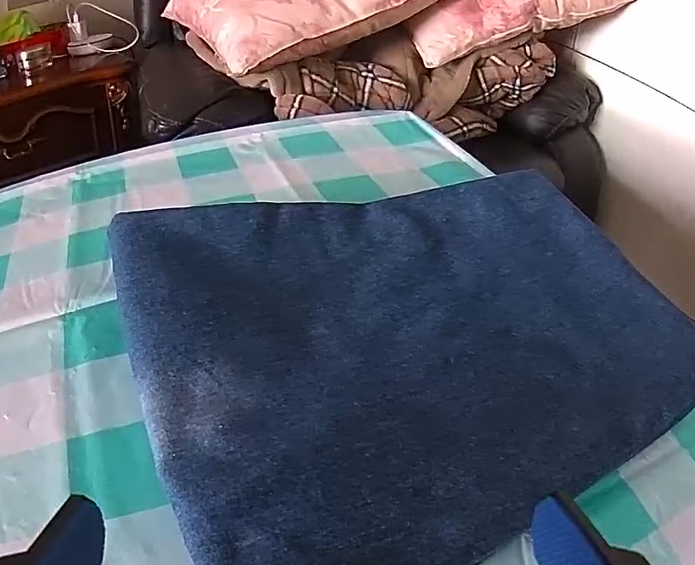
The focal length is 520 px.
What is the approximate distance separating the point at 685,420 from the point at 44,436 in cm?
39.3

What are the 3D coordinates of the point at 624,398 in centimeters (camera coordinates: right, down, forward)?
(15.0, 5.7, 24.8)

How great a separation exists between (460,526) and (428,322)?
0.414 ft

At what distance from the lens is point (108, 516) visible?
21.8cm

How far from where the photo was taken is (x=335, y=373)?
261mm

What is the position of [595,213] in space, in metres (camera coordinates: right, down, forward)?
(0.542, -0.164, 1.057)

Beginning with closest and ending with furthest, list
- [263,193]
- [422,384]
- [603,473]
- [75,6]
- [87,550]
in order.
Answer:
[87,550] → [603,473] → [422,384] → [263,193] → [75,6]

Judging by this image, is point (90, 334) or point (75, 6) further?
point (75, 6)

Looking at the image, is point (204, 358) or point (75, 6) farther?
point (75, 6)

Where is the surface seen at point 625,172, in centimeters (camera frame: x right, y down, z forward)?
(59.8, -25.5, 100.5)

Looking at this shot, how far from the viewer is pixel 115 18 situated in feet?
3.726

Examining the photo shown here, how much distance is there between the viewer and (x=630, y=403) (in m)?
0.245

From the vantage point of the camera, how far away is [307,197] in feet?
1.513

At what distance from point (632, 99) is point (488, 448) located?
100.4 cm

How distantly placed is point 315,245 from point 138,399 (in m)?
0.145

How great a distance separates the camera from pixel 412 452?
8.77 inches

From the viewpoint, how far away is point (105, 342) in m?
0.310

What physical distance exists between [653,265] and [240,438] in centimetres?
104.2

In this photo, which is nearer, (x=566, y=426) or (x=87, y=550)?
(x=87, y=550)

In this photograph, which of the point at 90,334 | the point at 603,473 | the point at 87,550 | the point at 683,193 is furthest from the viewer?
the point at 683,193

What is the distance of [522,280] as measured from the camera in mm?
321

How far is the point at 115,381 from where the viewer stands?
286mm

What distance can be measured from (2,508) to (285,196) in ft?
1.113
